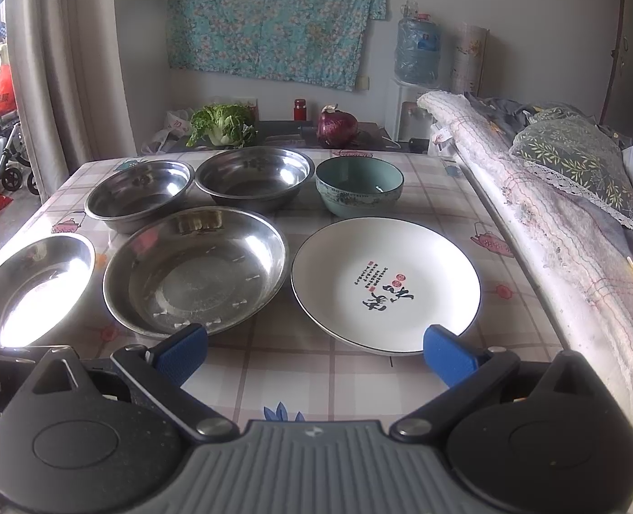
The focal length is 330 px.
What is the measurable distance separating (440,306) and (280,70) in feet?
6.60

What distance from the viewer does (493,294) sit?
0.34m

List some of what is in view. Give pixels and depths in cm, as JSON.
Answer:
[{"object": "white plate", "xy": [385, 285], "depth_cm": 34.1}]

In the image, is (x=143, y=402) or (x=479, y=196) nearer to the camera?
(x=143, y=402)

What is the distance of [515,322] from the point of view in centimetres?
30.3

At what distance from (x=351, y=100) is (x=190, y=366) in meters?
2.19

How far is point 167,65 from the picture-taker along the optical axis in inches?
70.88

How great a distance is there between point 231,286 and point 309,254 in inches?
3.37

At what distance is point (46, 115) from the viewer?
1.12m

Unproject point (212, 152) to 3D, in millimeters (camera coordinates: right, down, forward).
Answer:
(-203, -203, 621)

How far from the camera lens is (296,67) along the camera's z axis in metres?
1.87

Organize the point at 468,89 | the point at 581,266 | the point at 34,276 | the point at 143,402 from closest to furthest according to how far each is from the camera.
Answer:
the point at 143,402
the point at 581,266
the point at 34,276
the point at 468,89

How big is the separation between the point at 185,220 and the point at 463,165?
0.52 meters

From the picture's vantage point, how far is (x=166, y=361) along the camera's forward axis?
0.09 meters

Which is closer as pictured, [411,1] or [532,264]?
[532,264]

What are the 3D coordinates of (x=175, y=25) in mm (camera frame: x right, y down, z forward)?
(-894, -1464, 1645)

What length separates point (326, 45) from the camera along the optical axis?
178.2cm

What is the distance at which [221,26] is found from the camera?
1.67m
